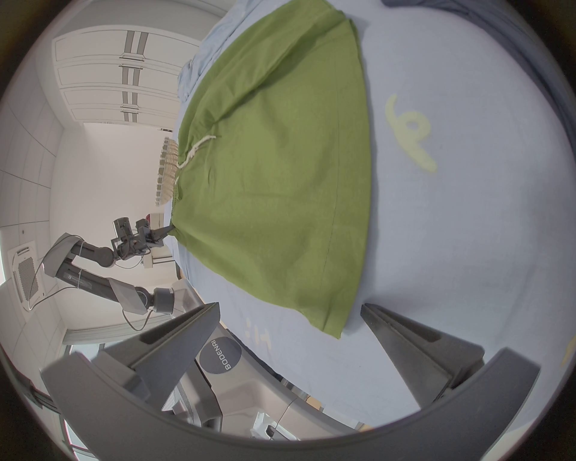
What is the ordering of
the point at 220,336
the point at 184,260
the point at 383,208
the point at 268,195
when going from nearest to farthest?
the point at 383,208
the point at 268,195
the point at 220,336
the point at 184,260

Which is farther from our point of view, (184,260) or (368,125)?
(184,260)

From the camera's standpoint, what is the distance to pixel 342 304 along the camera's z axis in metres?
0.092

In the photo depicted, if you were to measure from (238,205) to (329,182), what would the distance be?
0.349ft

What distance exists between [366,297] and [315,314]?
0.038m

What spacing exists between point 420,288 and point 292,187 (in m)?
0.107

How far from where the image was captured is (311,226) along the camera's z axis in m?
0.109

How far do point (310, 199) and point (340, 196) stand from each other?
0.023m

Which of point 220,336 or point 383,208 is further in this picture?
point 220,336

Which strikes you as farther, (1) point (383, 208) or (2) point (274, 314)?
(2) point (274, 314)

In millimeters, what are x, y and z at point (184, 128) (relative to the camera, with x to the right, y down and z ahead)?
(-255, -250, 295)

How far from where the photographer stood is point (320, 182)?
102 mm

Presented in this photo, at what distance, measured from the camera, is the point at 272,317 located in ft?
0.467

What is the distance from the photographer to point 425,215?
0.202 feet

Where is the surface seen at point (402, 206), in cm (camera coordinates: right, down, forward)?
(6.0, -1.3, 6.9)

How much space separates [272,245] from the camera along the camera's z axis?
12.6 cm

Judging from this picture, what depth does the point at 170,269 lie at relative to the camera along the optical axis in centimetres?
292.3

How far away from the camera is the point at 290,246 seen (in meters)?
0.117

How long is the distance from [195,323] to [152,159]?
376.4cm

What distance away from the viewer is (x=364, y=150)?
0.081 m

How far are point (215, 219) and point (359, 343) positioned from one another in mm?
208

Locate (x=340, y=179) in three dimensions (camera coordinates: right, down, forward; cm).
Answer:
(3.3, -3.2, 9.2)

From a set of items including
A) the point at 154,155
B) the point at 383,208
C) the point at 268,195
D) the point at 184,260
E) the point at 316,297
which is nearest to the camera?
the point at 383,208
